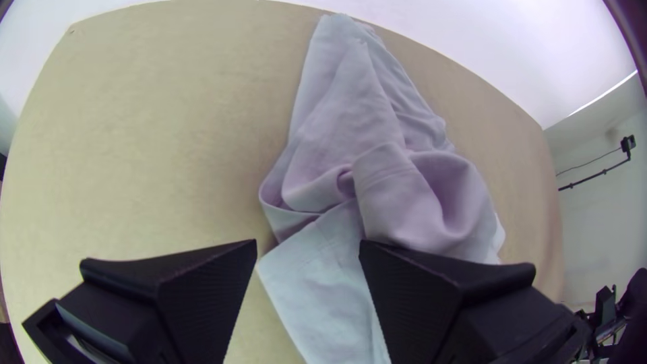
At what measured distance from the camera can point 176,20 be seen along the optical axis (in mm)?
176

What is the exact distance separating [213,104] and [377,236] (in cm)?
15.3

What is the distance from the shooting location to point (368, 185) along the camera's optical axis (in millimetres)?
106

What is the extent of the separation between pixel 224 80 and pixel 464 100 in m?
0.331

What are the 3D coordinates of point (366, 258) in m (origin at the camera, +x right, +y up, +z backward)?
(0.026, -0.033, -0.100)

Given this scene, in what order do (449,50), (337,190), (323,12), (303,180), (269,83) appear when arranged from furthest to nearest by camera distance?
(449,50) > (323,12) > (269,83) > (303,180) > (337,190)

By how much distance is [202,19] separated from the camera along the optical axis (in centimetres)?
18.5

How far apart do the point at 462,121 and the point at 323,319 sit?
0.978 feet

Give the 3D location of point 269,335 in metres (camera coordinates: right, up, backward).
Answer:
(-0.027, -0.106, -0.137)

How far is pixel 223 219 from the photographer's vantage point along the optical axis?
0.490 feet

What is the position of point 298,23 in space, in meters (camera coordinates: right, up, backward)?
(-0.012, 0.183, -0.218)

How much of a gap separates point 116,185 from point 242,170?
102 mm

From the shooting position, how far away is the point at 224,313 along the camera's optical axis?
0.070m

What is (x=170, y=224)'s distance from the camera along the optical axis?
137 millimetres

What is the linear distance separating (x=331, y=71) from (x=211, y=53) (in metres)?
0.112

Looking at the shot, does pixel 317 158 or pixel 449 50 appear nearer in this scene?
pixel 317 158

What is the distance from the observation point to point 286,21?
21.3 centimetres

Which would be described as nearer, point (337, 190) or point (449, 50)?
point (337, 190)

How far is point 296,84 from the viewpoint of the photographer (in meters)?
0.193

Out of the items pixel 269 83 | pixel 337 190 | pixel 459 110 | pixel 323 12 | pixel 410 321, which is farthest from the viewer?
pixel 459 110

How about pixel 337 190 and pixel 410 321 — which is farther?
pixel 337 190

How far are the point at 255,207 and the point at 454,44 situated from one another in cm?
41.4

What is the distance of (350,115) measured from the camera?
153 millimetres
